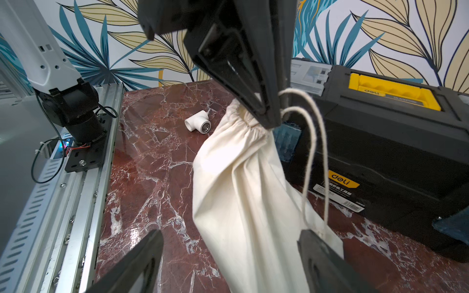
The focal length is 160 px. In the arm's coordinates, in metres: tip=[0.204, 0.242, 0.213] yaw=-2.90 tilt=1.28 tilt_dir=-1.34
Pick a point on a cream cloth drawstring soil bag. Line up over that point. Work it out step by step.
Cream cloth drawstring soil bag: pixel (246, 204)
Where the gripper would land: (228, 258)
Error right in the picture ≈ 0.012 m
Error up in the picture ≈ 0.028 m
Picture right, in the arm's axes = (cos(yaw), sin(yaw)) = (cos(-2.90), sin(-2.90)) = (-0.971, -0.239)
Picture up, in the arm's axes = (-sin(yaw), cos(yaw)) = (0.239, -0.971)
Move = error right × picture right + error up × picture up = 0.012 × (-0.971, -0.239) + 0.028 × (0.239, -0.971) = (-0.005, -0.030) m
New position = tip + move = (0.204, 0.242) + (-0.005, -0.030) = (0.199, 0.212) m
Length of the move = √((-0.005)² + (-0.030)²) = 0.030 m
Lined up before the move (within 0.02 m)? 0.030 ≥ 0.02, so no
